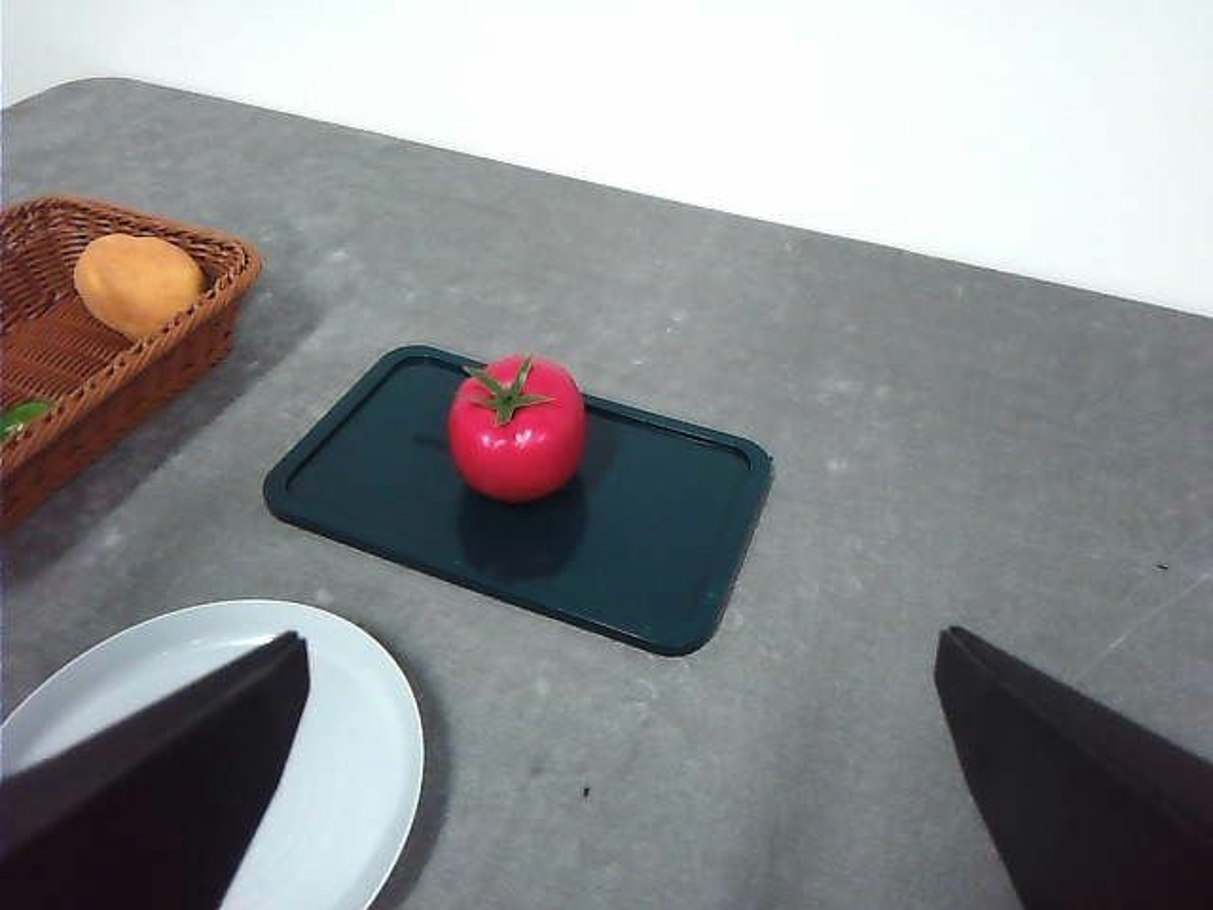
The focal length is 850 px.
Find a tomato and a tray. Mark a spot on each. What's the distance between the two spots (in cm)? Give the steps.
Tomato: at (516, 427), depth ≈ 45.5 cm
Tray: at (645, 541), depth ≈ 47.8 cm
Offset in the image plane ≈ 9.4 cm
Depth offset = 47.8 - 45.5 = 2.3 cm
Straight-line distance = sqrt(offset in the image plane^2 + depth offset^2) = sqrt(9.4^2 + 2.3^2) = 9.7 cm
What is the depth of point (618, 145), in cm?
76.2
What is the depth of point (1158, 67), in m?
0.584
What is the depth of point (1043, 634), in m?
0.451
